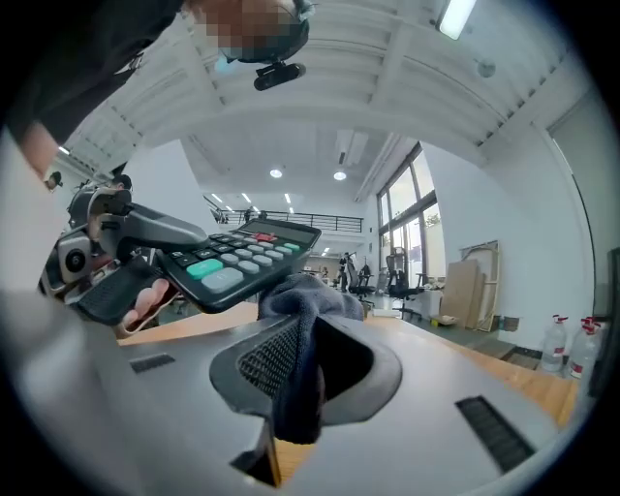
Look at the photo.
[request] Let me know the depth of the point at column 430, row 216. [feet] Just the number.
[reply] 10.0
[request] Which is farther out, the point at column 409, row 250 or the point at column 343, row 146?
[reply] point at column 343, row 146
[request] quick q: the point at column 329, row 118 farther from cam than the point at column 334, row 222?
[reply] no
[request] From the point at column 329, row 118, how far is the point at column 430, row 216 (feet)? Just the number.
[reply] 11.0
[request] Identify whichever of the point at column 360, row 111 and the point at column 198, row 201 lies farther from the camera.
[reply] point at column 198, row 201
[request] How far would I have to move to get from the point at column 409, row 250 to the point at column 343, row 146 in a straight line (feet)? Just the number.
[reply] 13.5
